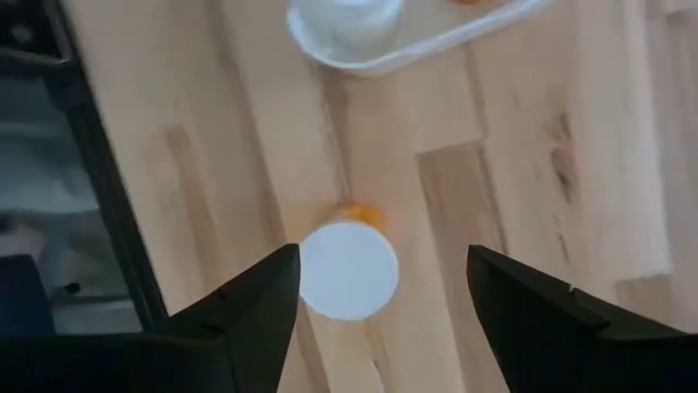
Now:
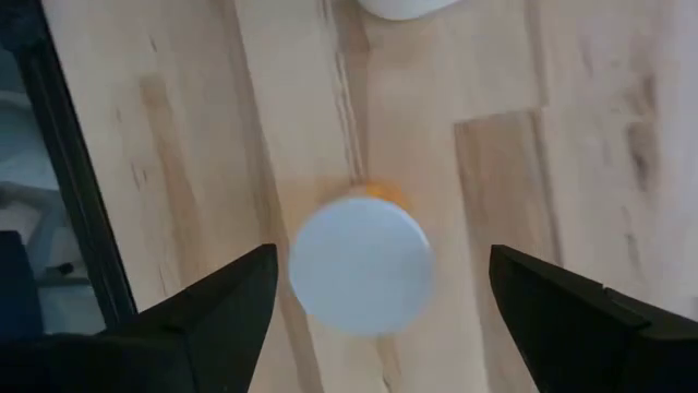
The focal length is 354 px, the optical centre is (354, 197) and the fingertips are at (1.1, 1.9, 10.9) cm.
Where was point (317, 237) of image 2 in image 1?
[315, 248]
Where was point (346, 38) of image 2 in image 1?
[328, 91]
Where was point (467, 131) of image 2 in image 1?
[427, 160]
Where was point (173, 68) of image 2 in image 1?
[193, 119]
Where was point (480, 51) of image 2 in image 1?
[433, 98]
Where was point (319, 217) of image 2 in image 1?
[315, 233]
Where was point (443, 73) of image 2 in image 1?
[405, 116]
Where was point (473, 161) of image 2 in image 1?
[434, 183]
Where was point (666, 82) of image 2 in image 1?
[577, 116]
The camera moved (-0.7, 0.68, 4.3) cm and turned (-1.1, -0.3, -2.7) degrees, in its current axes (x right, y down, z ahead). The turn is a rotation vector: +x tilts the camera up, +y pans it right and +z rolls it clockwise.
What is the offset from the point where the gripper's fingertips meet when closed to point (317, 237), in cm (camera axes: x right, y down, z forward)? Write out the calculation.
In image 1: (315, 248)
Lens distortion: small
Corrected for the turn = (315, 248) rotated by (1.1, 0.3, 2.7) degrees = (315, 239)
Parallax in x = 315 - 317 = -2 px, too small to triangulate
Depth: about 10.2 cm
Right of the camera = (x - centre x) * depth / focal length = (317 - 354) * 10.2 / 354 = -1.1 cm
Down from the camera = (y - centre y) * depth / focal length = (237 - 197) * 10.2 / 354 = 1.2 cm
Offset = (right, down, depth) - fingertips = (-1.1, 1.2, 10.2) - (1.1, 1.9, 10.9) = (-2.2, -0.7, -0.7) cm
Would closing now pinch that exact spot? maybe
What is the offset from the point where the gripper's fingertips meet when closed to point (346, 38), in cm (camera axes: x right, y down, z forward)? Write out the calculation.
In image 1: (328, 91)
Lens distortion: small
Corrected for the turn = (328, 91) rotated by (1.1, 0.3, 2.7) degrees = (335, 83)
Parallax in y = 83 - 38 = 45 px
Pixels from centre = 83 - 197 = -114 px
Depth = (focal length * move down - pixels from centre * move ahead) / parallax = (354 * 0.68 - (-114) * 4.3) / 45 = (240.72 - (-490.2)) / 45 = 730.92 / 45 = 16.2 cm
Right of the camera = (x - centre x) * depth / focal length = (346 - 354) * 16.2 / 354 = -0.4 cm
Down from the camera = (y - centre y) * depth / focal length = (38 - 197) * 16.2 / 354 = -7.3 cm
Offset = (right, down, depth) - fingertips = (-0.4, -7.3, 16.2) - (1.1, 1.9, 10.9) = (-1.5, -9.2, 5.3) cm
Would closing now pinch that exact spot? no
